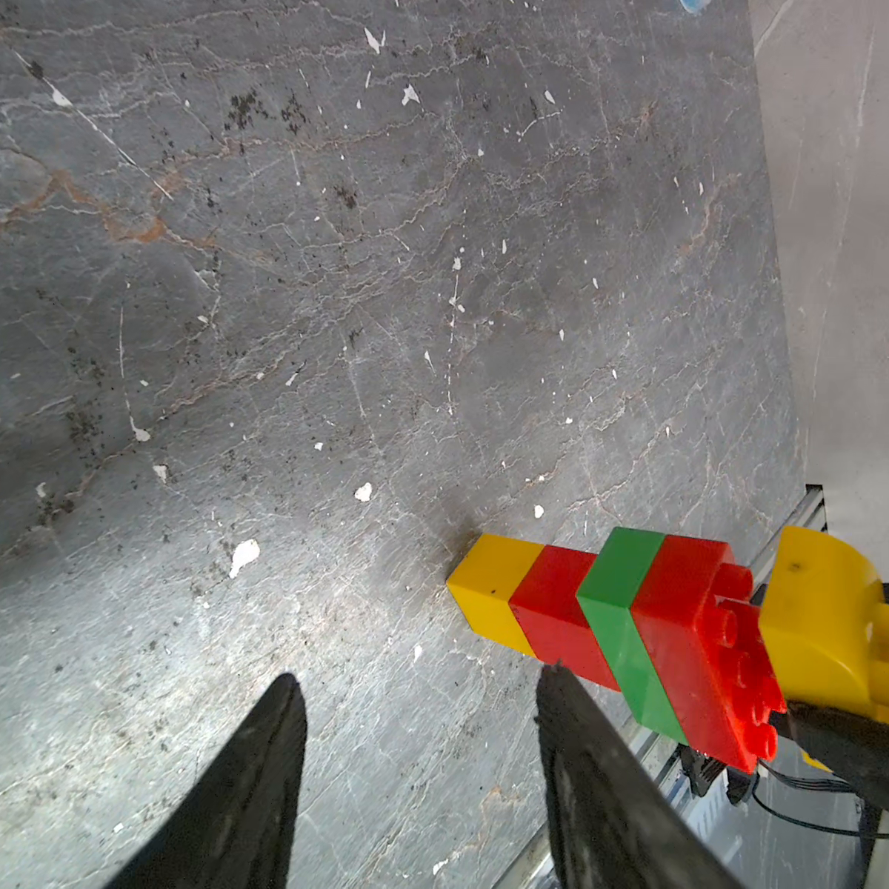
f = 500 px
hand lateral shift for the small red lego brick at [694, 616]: Right: 7.6 cm.
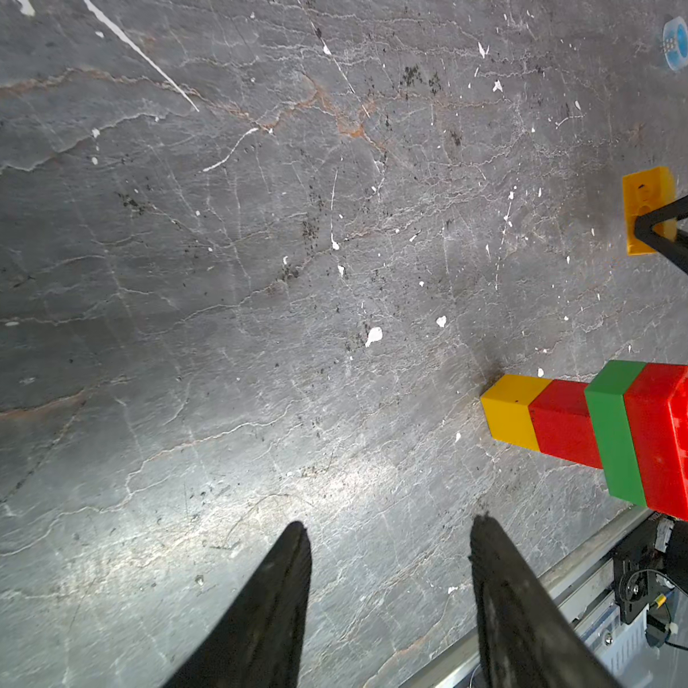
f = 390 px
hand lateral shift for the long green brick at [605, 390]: Right: 10.7 cm.
